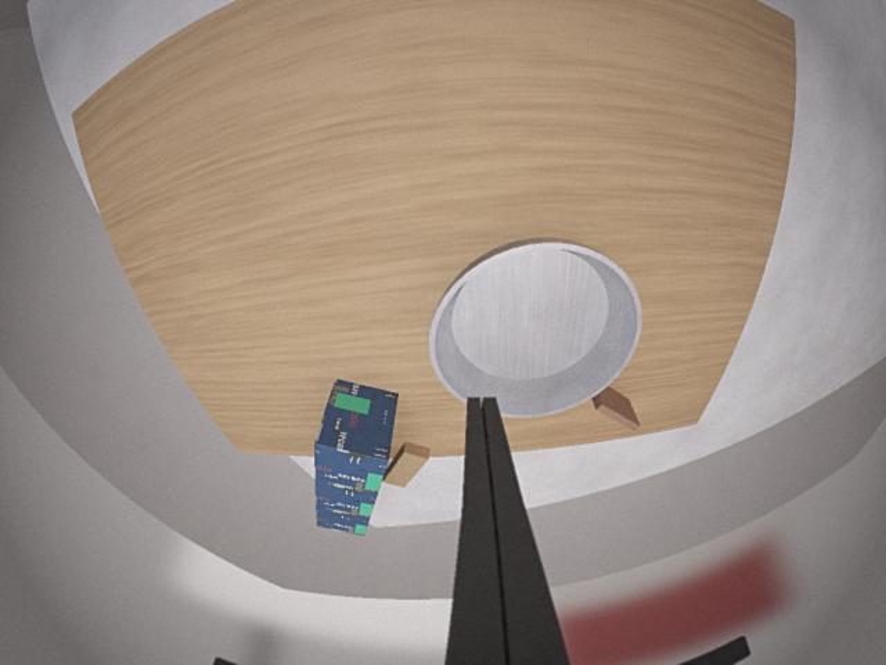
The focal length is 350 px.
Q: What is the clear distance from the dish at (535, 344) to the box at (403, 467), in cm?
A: 9.5
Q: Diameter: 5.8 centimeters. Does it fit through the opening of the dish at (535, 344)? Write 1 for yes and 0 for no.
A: 1
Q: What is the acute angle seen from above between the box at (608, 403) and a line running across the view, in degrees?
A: 33
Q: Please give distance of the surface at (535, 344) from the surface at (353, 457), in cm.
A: 13.5
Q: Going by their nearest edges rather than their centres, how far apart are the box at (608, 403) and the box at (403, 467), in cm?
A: 14.4
